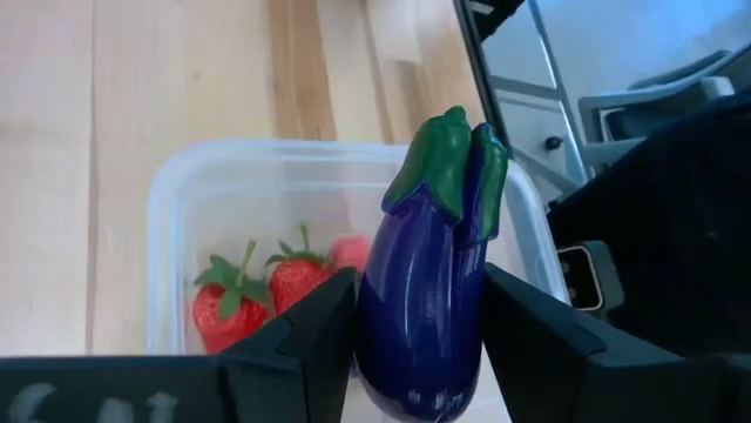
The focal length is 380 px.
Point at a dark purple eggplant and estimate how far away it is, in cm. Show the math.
Position in the image: (428, 293)
Opposite edges: (370, 255), (484, 271)
Apparent size = sqrt((484 - 370)**2 + (271 - 255)**2) = 115 px
Real size ~ 2.7 cm
Depth = focal length * real size / apparent size = 380 * 2.7 / 115 = 8.9 cm
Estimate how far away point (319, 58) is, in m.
0.267
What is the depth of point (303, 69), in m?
0.257
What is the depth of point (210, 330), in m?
0.154
